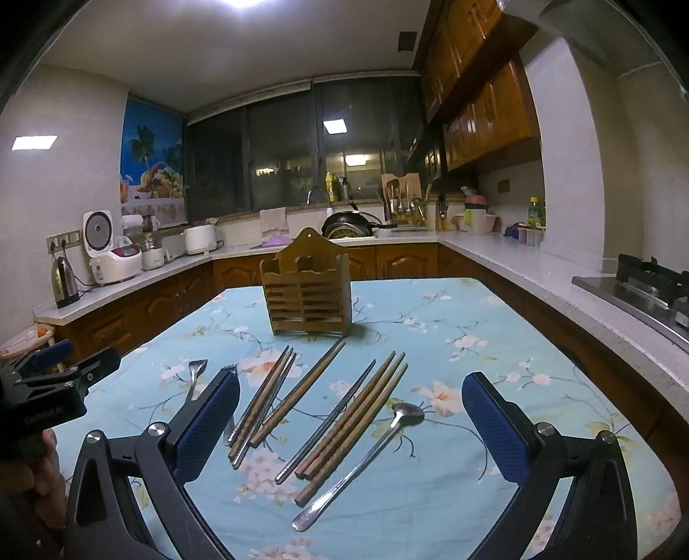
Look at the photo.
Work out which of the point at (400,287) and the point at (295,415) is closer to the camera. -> the point at (295,415)
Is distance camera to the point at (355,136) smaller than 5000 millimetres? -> yes
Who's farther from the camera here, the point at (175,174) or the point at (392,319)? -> the point at (175,174)
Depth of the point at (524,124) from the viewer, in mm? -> approximately 701 millimetres
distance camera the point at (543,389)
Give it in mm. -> approximately 244 millimetres
